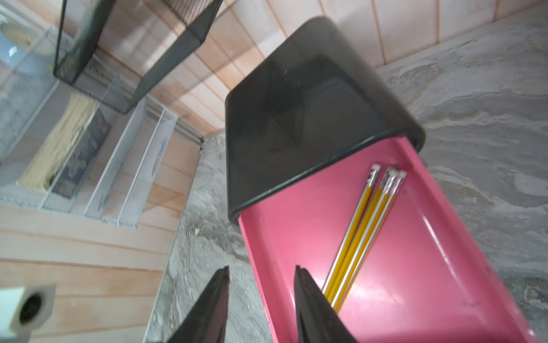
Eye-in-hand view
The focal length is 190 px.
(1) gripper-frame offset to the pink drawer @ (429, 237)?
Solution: Go 5.3 inches to the right, 1.1 inches down and 2.1 inches forward.
